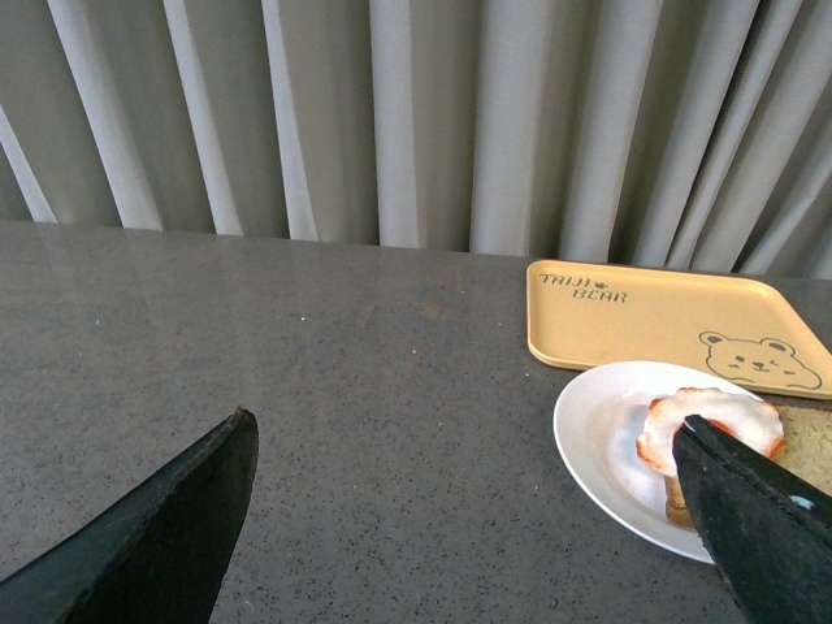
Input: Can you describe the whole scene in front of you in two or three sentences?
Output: I see a dark grey, speckled tabletop with a pale grey pleated curtain behind it. On the right are a yellow tray with a bear drawing and a white plate holding what looks like bread with a fried egg on top. Two dark gripper fingers reach in from the bottom left and bottom right.
Input: Does the plate near [603, 436] lie left or right of the jaws?
Output: Right.
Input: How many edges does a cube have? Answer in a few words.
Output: Twelve edges
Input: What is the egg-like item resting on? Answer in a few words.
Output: A slice of bread
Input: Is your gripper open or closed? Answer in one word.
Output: Open
